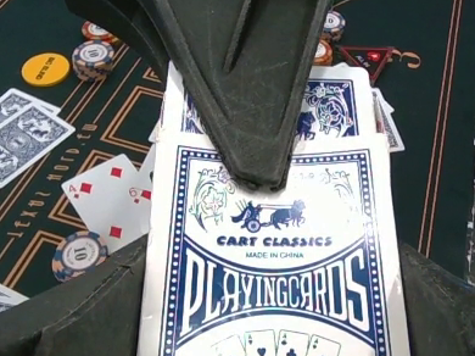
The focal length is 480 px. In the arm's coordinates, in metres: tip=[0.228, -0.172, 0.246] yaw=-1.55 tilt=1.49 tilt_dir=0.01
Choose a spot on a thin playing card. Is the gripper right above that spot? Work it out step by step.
Thin playing card: at (28, 134)
Where the gripper would land: (274, 246)
Error right in the picture: about -0.224 m
Error up in the picture: about 0.233 m
Picture right, in the arm's axes = (cos(yaw), sin(yaw)) = (cos(-1.55), sin(-1.55)) = (0.021, -1.000)
Picture up, in the arm's axes = (-sin(yaw), cos(yaw)) = (1.000, 0.021)
Move = error right * picture right + error up * picture up = -0.224 * (0.021, -1.000) + 0.233 * (1.000, 0.021) = (0.228, 0.229) m
Target = tip + move = (0.228, -0.172) + (0.228, 0.229) = (0.456, 0.057) m
Distance to move = sqrt(0.228^2 + 0.229^2) = 0.323 m
Lined up (within 0.02 m)? 0.323 >= 0.02, so no
